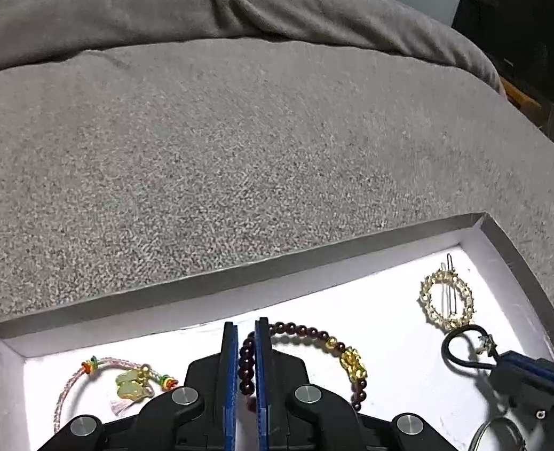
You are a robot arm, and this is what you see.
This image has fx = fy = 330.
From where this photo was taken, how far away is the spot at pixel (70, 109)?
~26.0 centimetres
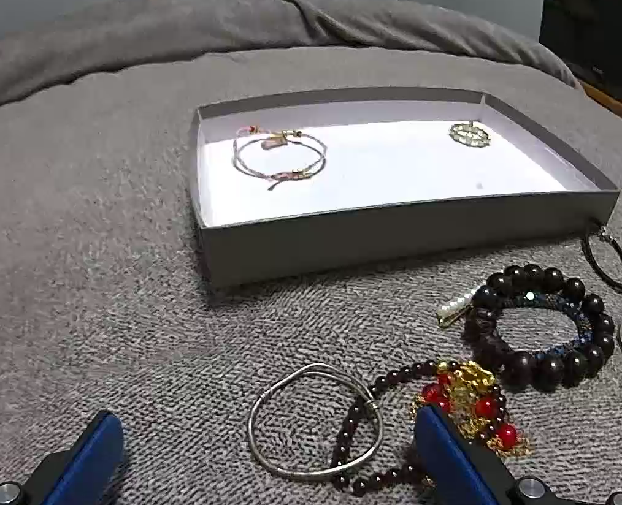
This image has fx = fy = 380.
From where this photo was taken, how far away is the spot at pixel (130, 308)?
~16.7 centimetres
